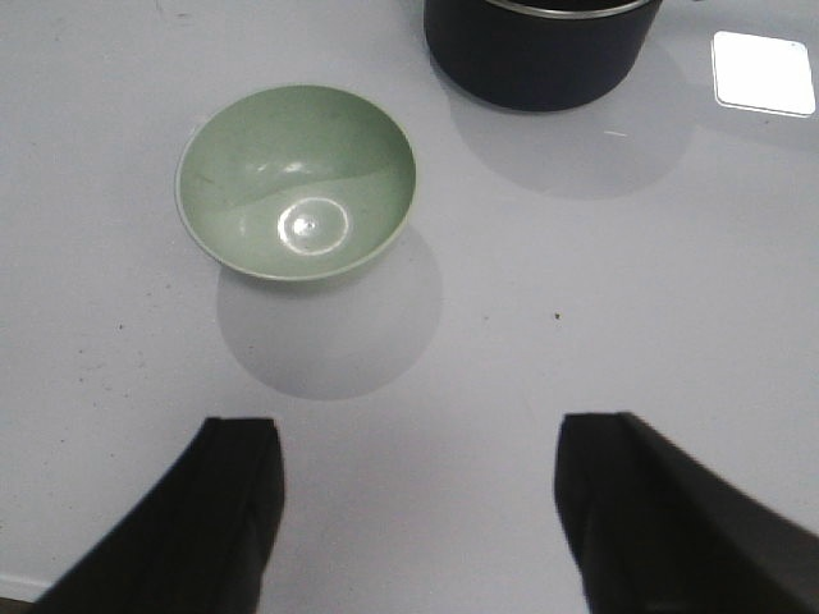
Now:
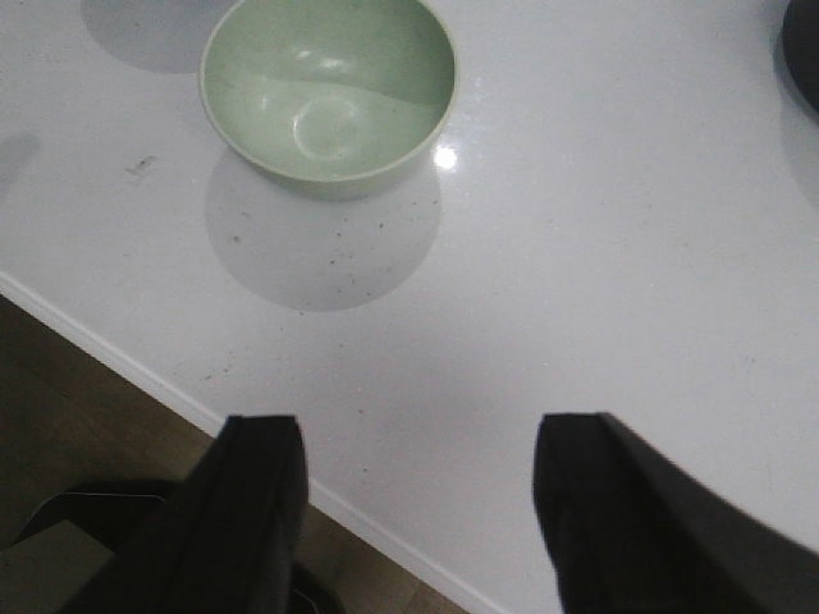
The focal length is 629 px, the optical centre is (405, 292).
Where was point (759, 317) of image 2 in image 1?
[480, 281]
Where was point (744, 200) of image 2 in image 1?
[439, 188]
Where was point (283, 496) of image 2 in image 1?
on the gripper
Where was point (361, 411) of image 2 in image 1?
hidden
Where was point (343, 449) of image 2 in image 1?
hidden
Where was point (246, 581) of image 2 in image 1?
on the gripper
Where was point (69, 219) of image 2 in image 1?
out of view
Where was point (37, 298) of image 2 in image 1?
out of view
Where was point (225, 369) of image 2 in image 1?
[0, 526]
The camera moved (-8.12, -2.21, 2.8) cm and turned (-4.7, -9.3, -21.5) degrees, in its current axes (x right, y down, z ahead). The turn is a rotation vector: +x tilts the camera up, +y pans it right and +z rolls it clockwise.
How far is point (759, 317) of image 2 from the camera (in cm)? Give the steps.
Match in image 1: (480, 281)
Lens distortion: small
Corrected for the turn = (480, 281) rotated by (4.7, 9.3, 21.5) degrees = (593, 278)
Disparity in x = 593 − 759 = -166 px
Pixels from centre = 593 − 405 = 188 px
Depth = (focal length × move right − pixels from centre × move ahead) / disparity = (629 × (-8.12) − 188 × 2.8) / (-166) = (-5107.48 − 526.4) / (-166) = -5633.88 / (-166) = 33.9 cm
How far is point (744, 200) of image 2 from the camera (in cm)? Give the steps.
Match in image 1: (439, 188)
Lens distortion: small
Corrected for the turn = (439, 188) rotated by (4.7, 9.3, 21.5) degrees = (590, 172)
Disparity in x = 590 − 744 = -154 px
Pixels from centre = 590 − 405 = 185 px
Depth = (focal length × move right − pixels from centre × move ahead) / disparity = (629 × (-8.12) − 185 × 2.8) / (-154) = (-5107.48 − 518) / (-154) = -5625.48 / (-154) = 36.5 cm
